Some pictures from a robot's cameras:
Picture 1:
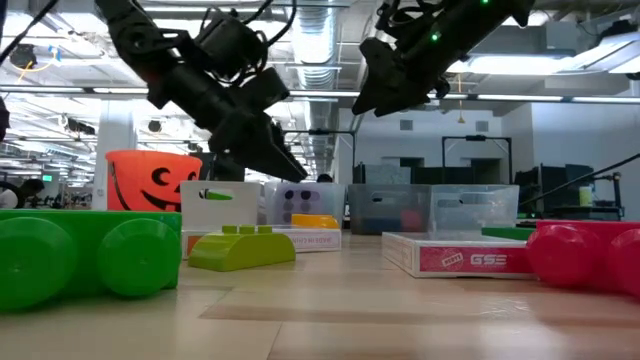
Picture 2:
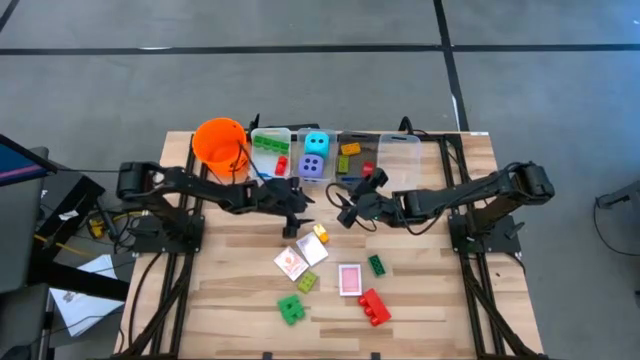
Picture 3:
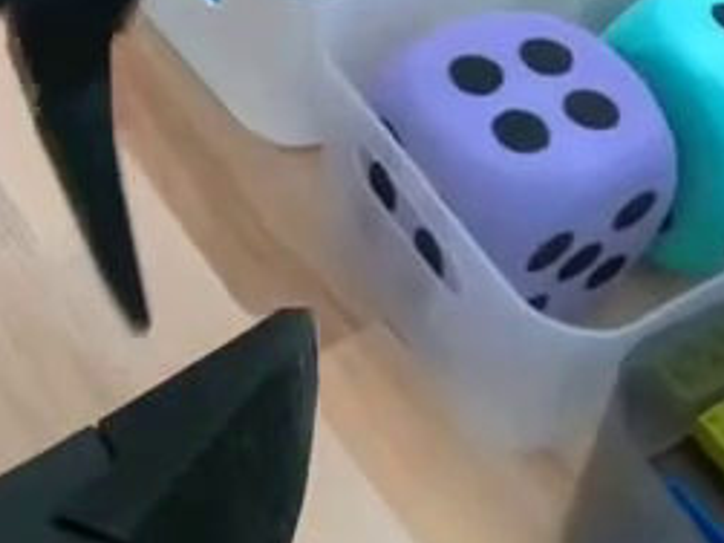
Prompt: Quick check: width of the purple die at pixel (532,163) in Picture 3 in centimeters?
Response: 9.8 cm

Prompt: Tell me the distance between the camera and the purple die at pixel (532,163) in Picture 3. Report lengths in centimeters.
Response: 26.4 cm

